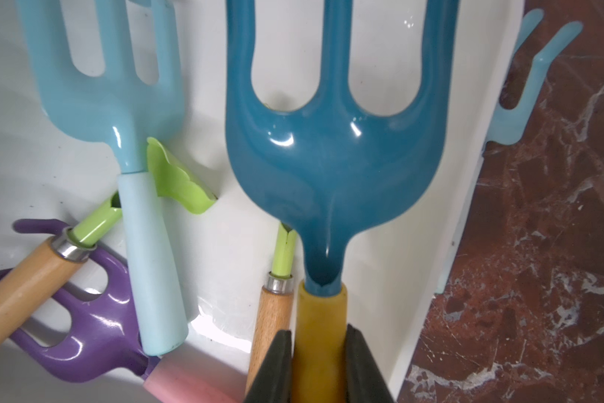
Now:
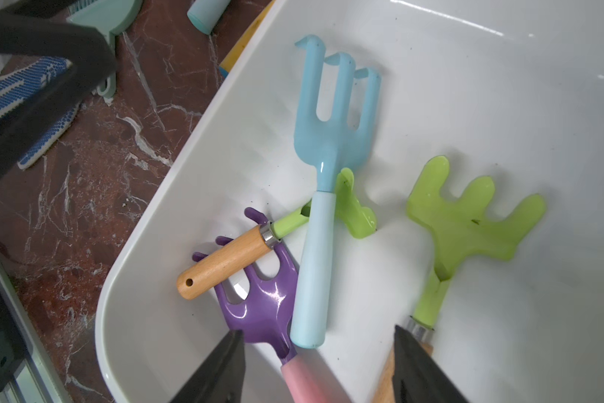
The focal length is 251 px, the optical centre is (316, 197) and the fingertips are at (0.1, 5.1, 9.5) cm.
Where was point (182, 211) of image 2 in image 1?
out of view
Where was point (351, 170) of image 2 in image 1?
[157, 140]
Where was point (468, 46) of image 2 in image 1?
out of view
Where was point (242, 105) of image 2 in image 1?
out of view
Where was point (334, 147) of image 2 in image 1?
[126, 111]
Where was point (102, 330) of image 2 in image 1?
out of view
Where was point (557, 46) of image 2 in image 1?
out of view
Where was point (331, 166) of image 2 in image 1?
[131, 137]
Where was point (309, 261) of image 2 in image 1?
[139, 261]
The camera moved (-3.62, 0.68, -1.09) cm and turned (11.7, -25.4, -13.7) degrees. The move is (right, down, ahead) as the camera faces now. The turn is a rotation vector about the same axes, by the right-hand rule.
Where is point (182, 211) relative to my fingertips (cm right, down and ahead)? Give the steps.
Match in image 1: out of view, so can't triangulate
Depth by eye ≈ 18.2 cm
Right of the camera = (x - centre x) · depth / focal length = (182 - 316) · 18.2 / 251 = -9.7 cm
Down from the camera = (y - centre y) · depth / focal length = (211 - 197) · 18.2 / 251 = 1.0 cm
From the fingertips = (right, down, depth) - fingertips = (-9.7, 1.0, 18.2) - (0.1, 5.1, 9.5) = (-9.8, -4.1, 8.7) cm
If I closed now, would that point be between the fingertips? no
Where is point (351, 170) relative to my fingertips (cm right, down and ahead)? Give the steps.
Match in image 1: (157, 140)
Lens distortion: small
Corrected for the turn = (157, 140) rotated by (-11.7, 25.4, 13.7) degrees = (296, 179)
Parallax in x = 296 - 351 = -55 px
Pixels from centre = 296 - 316 = -20 px
Depth = (focal length · move right - pixels from centre · move ahead) / parallax = (251 · (-3.62) - (-20) · (-1.09)) / (-55) = (-908.62 - 21.8) / (-55) = -930.42 / (-55) = 16.9 cm
Right of the camera = (x - centre x) · depth / focal length = (351 - 316) · 16.9 / 251 = 2.4 cm
Down from the camera = (y - centre y) · depth / focal length = (170 - 197) · 16.9 / 251 = -1.8 cm
From the fingertips = (right, down, depth) - fingertips = (2.4, -1.8, 16.9) - (0.1, 5.1, 9.5) = (2.3, -6.9, 7.4) cm
If I closed now, would that point be between the fingertips? no
